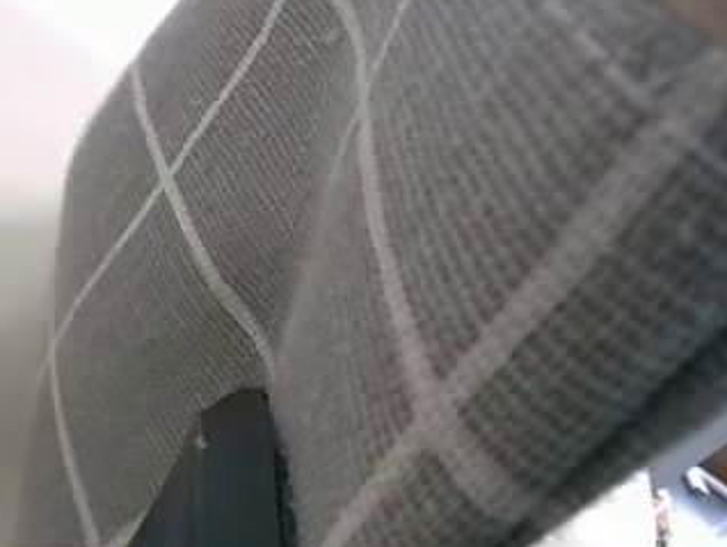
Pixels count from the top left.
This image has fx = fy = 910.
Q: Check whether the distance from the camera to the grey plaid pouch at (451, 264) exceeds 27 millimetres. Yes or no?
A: Yes.
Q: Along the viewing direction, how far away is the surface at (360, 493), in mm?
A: 61 millimetres.
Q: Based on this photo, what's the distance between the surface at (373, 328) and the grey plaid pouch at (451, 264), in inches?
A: 0.3 inches.
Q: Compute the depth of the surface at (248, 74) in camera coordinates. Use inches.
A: 4.5 inches.
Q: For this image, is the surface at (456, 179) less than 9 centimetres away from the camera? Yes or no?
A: Yes.
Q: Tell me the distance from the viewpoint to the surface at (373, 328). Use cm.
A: 6.5 centimetres.
